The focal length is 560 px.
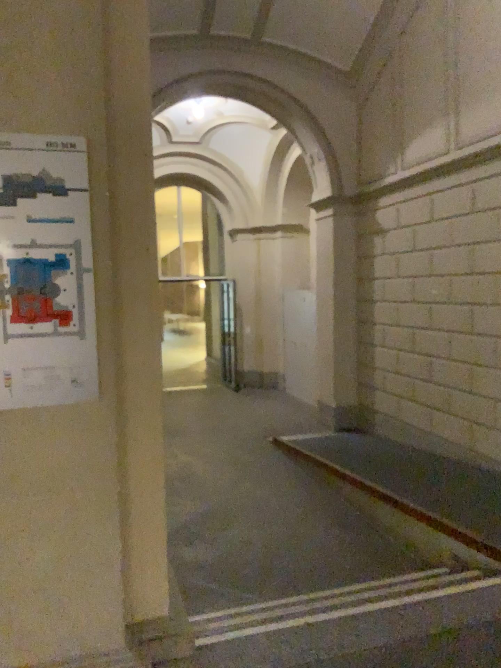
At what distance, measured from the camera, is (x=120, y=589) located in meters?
2.06

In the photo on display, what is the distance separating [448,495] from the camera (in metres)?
4.39

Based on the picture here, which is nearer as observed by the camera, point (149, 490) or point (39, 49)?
point (39, 49)

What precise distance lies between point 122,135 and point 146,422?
1075 millimetres

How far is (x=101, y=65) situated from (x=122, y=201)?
0.46 metres

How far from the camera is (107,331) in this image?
199 cm

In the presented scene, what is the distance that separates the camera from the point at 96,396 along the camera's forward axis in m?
1.96

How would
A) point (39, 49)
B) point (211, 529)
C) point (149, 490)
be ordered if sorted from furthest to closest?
point (211, 529) > point (149, 490) > point (39, 49)

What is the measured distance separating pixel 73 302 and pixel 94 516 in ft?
2.49

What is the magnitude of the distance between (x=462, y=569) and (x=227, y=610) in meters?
1.49

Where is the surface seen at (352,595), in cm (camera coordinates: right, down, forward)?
(54, 142, 305)

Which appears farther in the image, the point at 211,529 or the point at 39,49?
the point at 211,529

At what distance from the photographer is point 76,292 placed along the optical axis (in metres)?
1.92

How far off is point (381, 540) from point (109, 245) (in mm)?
3297

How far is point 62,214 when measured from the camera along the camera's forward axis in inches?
74.3

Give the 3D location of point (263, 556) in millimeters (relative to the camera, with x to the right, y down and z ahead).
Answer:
(88, 1636, 4125)

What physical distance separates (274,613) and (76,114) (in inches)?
94.9

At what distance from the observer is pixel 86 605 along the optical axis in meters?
2.02

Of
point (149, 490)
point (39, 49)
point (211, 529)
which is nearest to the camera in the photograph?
point (39, 49)

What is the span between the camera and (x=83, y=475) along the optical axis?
1979 millimetres

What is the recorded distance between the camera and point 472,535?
3.47 m

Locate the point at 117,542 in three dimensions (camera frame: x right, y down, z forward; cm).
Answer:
(-48, 76, 203)
